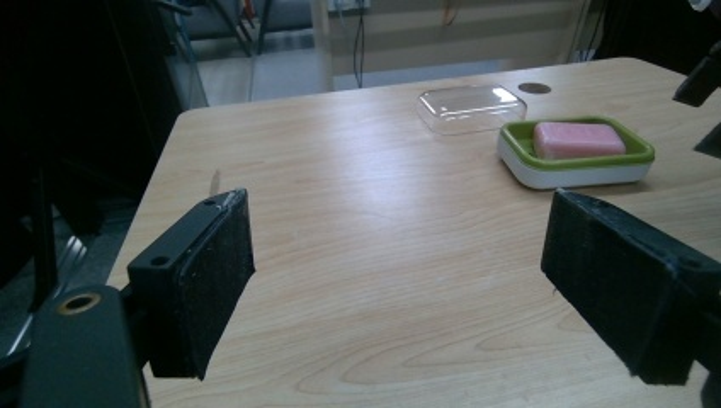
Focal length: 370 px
(1) Which is closer to where the photo was taken from, point 48,165 or point 320,162?
Solution: Of the two, point 48,165 and point 320,162, the one nearest the camera is point 320,162.
(2) Which has the larger depth value, point 408,388 or point 609,175?
Solution: In terms of distance to the camera, between point 408,388 and point 609,175 the larger belongs to point 609,175.
(3) Give an estimate of the distance between point 609,175 and point 320,162. Give it in meters.
Solution: The 3D distance between point 609,175 and point 320,162 comes to 0.295 meters.
(4) Is point 599,373 in front of point 157,50, as seen from the camera? True or false?
Solution: True.
(5) Estimate the camera's range to point 250,124. Give it in meters.
Solution: The depth of point 250,124 is 0.522 meters.
